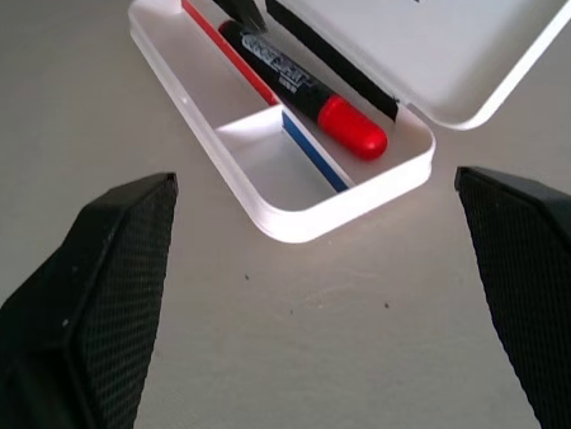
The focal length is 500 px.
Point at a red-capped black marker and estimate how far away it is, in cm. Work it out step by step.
Location: (289, 81)
Edge pixels: (291, 103), (312, 76)
Size in the image = sqrt((312 - 291)^2 + (103 - 76)^2) = 34 px
Actual size ≈ 1.7 cm
Distance = focal length * actual size / size in the image = 500 * 1.7 / 34 = 25.0 cm
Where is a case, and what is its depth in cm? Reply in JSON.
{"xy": [425, 38], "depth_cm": 23.8}
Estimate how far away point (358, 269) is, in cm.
19.7
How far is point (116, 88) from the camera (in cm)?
27.9
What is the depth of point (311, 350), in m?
0.176
